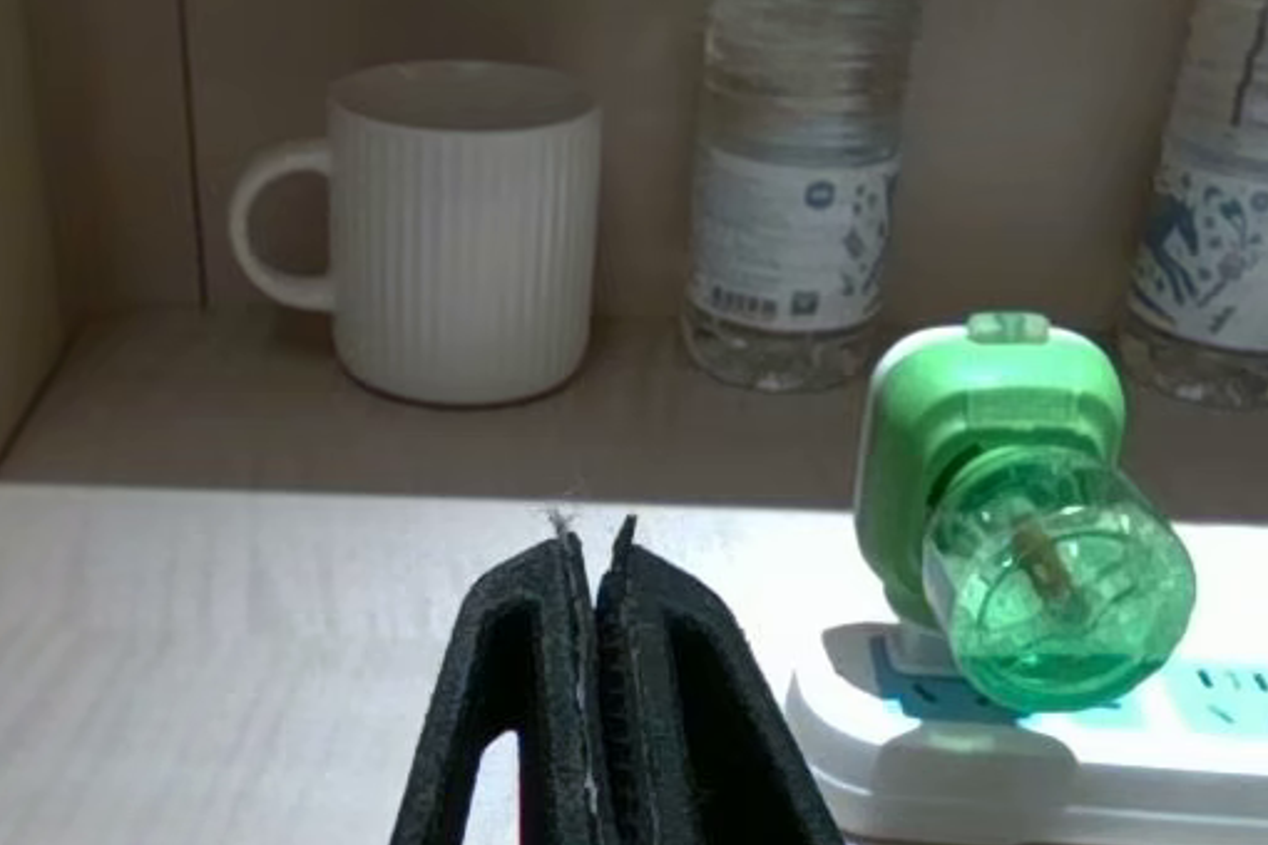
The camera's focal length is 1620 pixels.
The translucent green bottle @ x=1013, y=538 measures 5 cm across.
